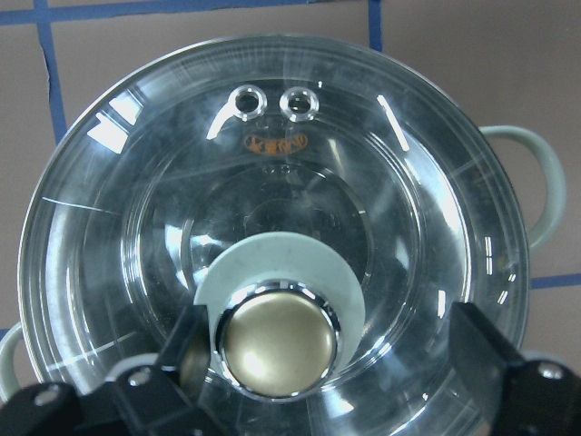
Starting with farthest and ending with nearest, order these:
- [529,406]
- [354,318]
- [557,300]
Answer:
[557,300] > [354,318] > [529,406]

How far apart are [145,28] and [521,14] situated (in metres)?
0.279

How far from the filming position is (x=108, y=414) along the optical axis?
96 mm

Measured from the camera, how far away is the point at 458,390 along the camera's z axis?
0.688 ft

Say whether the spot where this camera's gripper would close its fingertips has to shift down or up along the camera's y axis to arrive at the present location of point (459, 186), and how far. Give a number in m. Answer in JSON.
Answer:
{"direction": "up", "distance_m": 0.053}

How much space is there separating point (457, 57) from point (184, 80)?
227 mm

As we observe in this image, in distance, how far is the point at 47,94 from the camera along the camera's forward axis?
31.0 cm

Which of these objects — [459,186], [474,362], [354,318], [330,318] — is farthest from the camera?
[459,186]

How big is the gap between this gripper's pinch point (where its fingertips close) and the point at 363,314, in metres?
0.018

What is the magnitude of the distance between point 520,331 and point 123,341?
0.195 m

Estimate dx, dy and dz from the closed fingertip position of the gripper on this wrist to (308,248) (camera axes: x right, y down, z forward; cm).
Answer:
(-0.7, -2.6, 0.4)

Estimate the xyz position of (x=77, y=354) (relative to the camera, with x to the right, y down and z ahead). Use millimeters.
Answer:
(-106, 66, 204)

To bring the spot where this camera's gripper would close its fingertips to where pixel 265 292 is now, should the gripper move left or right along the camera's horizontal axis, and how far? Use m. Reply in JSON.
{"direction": "left", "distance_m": 0.022}

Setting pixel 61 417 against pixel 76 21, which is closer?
pixel 61 417

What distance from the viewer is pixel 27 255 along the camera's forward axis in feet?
0.618

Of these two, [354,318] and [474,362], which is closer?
[474,362]

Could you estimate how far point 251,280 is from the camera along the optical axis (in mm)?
156

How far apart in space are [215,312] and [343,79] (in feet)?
0.362

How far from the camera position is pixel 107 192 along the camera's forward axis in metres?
0.193

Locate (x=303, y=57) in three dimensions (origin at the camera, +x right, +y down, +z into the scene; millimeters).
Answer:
(2, -67, 179)

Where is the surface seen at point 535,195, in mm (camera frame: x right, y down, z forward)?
(190, -17, 339)

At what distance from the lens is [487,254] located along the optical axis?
0.663 ft

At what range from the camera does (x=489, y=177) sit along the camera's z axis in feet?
0.633

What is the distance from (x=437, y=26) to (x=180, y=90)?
223 millimetres

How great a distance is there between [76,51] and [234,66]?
193mm

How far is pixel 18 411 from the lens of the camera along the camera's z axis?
9.0 centimetres

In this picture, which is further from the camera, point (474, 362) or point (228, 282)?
point (228, 282)
